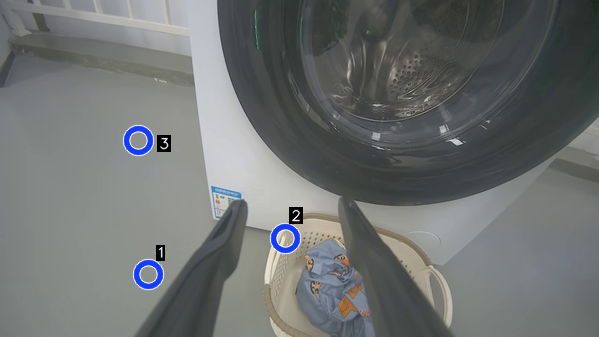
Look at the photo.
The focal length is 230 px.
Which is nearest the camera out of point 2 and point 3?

point 2

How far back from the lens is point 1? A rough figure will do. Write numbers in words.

forty-six centimetres

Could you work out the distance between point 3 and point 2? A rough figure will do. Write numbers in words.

sixty-six centimetres

